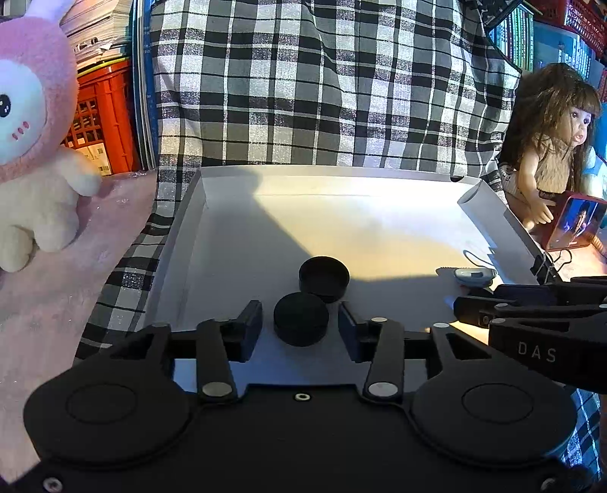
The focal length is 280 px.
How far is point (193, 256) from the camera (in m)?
0.202
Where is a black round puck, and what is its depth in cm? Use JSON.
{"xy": [300, 319], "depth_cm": 16.5}
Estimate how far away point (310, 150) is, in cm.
25.8
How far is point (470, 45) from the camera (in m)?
0.220
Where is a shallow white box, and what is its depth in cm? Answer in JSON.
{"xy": [181, 243], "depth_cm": 18.7}
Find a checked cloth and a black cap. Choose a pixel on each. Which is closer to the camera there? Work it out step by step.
Checked cloth: at (322, 83), depth ≈ 22.7 cm
Black cap: at (323, 279), depth ≈ 18.9 cm
Comparison: 18.9 < 22.7
Answer: black cap
